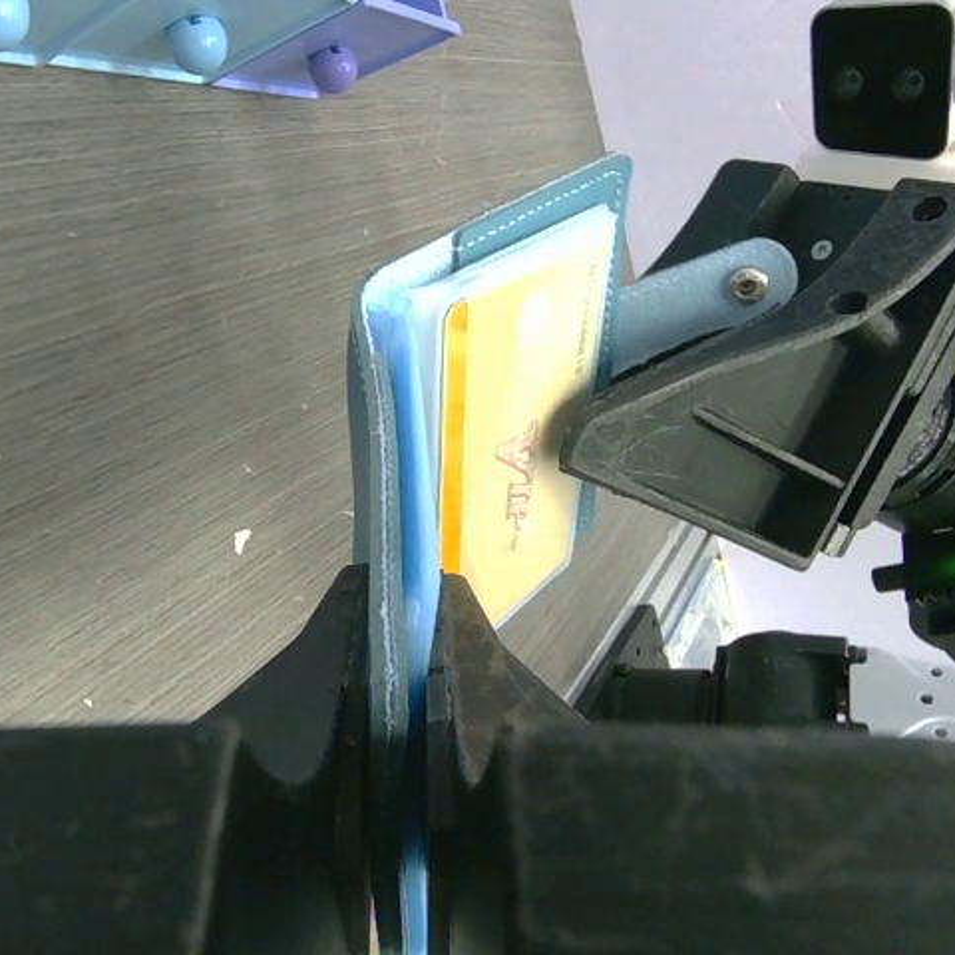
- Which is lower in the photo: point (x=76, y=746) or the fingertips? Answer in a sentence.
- Point (x=76, y=746) is lower in the photo.
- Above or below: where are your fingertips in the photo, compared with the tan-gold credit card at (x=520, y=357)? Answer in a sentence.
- In the photo, the fingertips are below the tan-gold credit card at (x=520, y=357).
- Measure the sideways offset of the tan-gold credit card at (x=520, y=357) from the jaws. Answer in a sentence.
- The horizontal offset in the image from the tool tip to the tan-gold credit card at (x=520, y=357) is 2.4 centimeters to the right.
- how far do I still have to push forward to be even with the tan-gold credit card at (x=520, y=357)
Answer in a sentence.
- The gripper's remaining advance to be level with the tan-gold credit card at (x=520, y=357) is 4.3 centimeters.
